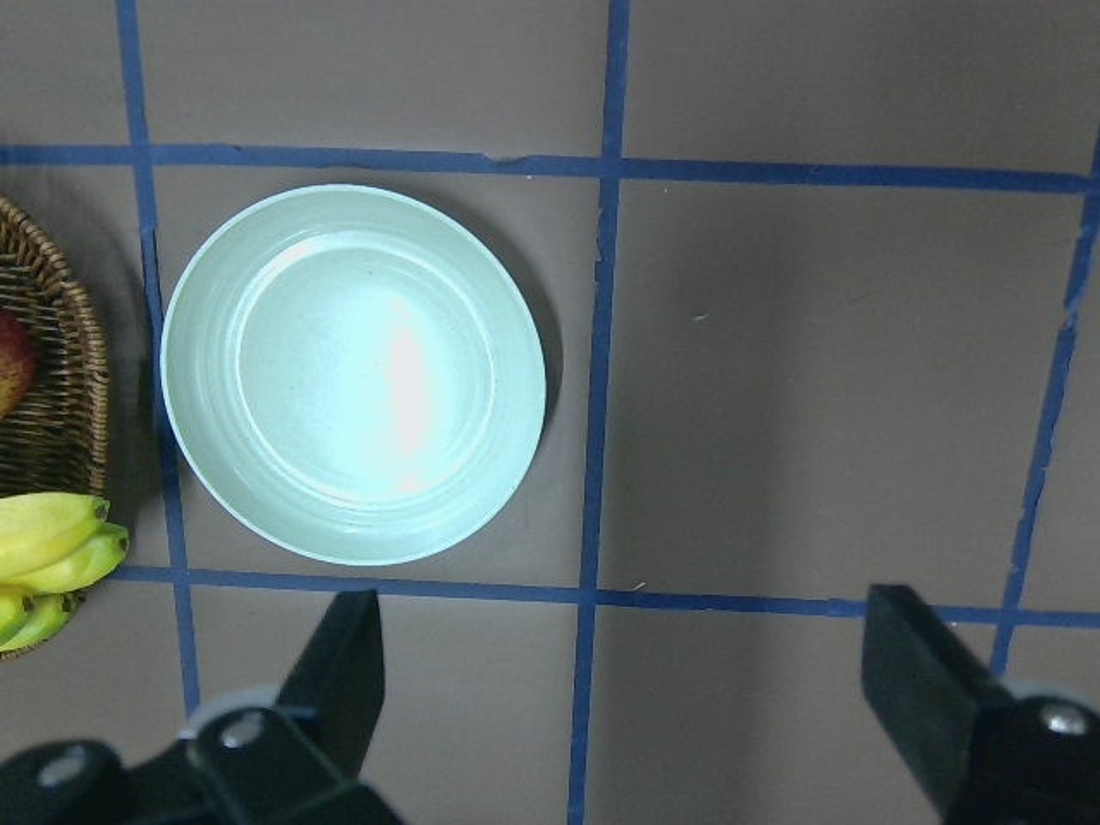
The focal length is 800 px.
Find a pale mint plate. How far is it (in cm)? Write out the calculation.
Location: (353, 373)
Edge pixels: (162, 375), (543, 375)
Apparent size = 543 − 162 = 381 px
Physical size ≈ 19.3 cm
Distance from the camera = focal length × physical size ÷ apparent size = 800 × 19.3 ÷ 381 = 40.5 cm
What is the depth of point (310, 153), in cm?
40.2
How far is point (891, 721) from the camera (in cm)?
13.3
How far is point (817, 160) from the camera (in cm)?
39.3
